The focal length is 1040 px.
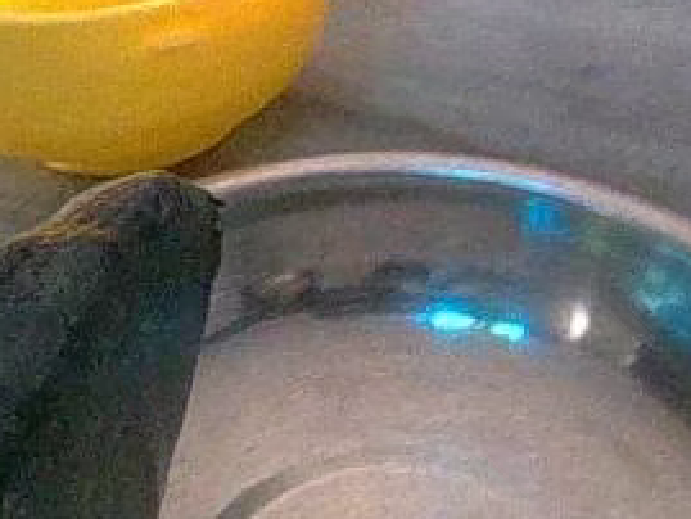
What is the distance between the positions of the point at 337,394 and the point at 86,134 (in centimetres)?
7.4

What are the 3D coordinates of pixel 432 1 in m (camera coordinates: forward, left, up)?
(0.295, -0.025, 0.075)

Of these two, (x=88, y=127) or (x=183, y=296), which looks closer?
(x=183, y=296)

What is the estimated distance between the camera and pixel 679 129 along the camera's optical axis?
248mm

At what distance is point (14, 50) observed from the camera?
0.19 meters

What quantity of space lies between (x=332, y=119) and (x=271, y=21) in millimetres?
53

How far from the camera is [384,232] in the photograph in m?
0.20

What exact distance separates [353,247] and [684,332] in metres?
0.06

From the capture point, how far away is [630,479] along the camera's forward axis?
16.9 centimetres

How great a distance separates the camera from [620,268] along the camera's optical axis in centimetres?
18.3

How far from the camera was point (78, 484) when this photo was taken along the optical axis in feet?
0.23

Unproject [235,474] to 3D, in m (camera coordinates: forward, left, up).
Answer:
(0.180, 0.018, -0.035)

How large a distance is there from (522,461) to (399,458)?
0.02 m

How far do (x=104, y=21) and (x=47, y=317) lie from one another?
0.13 metres

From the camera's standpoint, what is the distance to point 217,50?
20.1 centimetres

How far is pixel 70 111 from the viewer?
0.20 m

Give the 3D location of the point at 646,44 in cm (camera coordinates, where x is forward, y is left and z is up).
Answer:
(27.5, -8.2, 5.9)

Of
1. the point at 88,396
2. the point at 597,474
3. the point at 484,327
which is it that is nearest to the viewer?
the point at 88,396

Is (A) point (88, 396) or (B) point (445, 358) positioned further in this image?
(B) point (445, 358)

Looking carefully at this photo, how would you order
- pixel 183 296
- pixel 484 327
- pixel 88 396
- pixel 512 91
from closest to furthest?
pixel 88 396, pixel 183 296, pixel 484 327, pixel 512 91

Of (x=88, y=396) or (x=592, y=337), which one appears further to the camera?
(x=592, y=337)

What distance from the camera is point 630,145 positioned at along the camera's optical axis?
0.24m

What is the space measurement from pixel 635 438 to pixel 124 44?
4.51 inches
